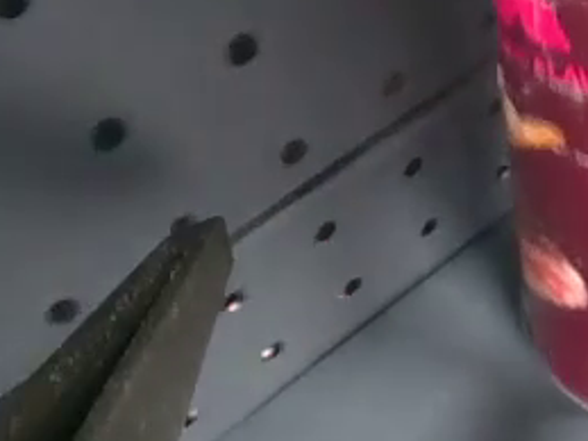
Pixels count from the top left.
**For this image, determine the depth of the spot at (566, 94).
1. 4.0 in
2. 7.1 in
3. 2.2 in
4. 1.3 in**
1

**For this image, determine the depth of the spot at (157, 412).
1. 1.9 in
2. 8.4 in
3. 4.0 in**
3

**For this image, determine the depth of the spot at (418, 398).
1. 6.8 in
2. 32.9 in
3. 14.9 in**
1

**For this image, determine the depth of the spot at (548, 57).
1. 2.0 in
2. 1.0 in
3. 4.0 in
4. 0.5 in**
3

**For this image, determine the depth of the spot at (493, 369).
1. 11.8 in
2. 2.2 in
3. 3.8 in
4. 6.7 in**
4

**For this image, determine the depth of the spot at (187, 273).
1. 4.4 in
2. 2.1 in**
1

